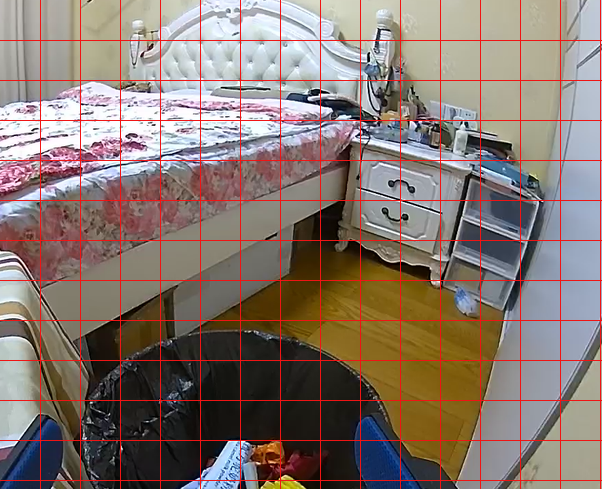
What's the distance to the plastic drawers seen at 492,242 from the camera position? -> roughly 1.69 meters
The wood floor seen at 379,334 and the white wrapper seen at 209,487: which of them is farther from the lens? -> the wood floor
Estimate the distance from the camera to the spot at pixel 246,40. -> roughly 2.27 meters
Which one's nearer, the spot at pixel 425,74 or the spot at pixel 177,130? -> the spot at pixel 177,130
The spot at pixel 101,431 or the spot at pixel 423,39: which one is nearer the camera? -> the spot at pixel 101,431
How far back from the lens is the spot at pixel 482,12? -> roughly 1.71 meters
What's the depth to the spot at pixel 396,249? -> roughly 1.87 meters
